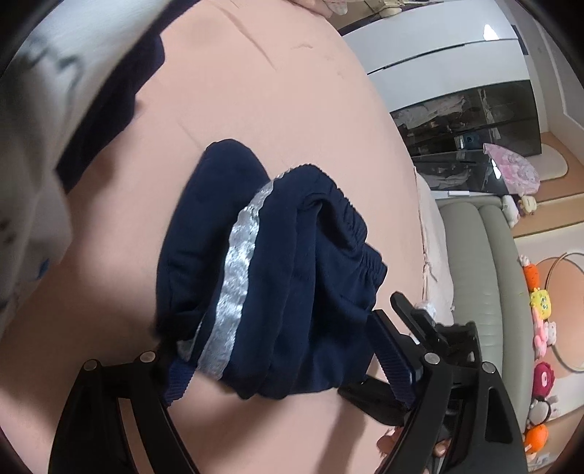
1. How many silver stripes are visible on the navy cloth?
There is one silver stripe visible on the navy cloth.
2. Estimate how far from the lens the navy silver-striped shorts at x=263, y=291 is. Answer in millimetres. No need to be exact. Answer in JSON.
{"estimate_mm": 101}
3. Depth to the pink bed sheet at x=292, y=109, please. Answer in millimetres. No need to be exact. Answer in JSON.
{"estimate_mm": 235}
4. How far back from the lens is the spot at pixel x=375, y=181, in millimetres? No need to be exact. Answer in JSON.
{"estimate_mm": 411}
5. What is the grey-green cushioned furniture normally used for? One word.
Sitting
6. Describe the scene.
A bunched-up navy cloth with a silver stripe lies on a pale pink surface, with black gripper fingers reaching toward it. A white and navy item is close by on the left. In the background on the right are a grey-green cushioned seat, some white and dark glossy furniture, and a row of colourful toys.
